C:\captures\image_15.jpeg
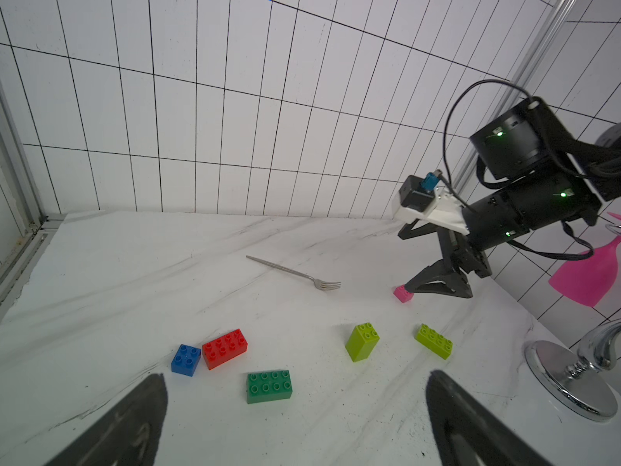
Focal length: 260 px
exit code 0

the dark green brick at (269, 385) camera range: 14.6 inches
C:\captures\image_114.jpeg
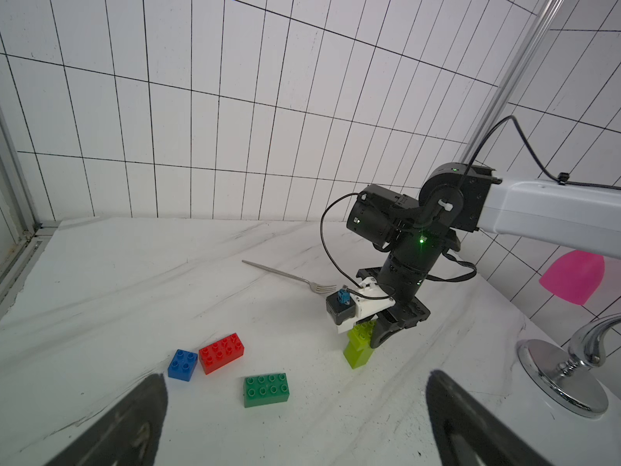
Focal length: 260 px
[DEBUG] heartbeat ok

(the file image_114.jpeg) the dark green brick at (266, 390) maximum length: 2.5 inches
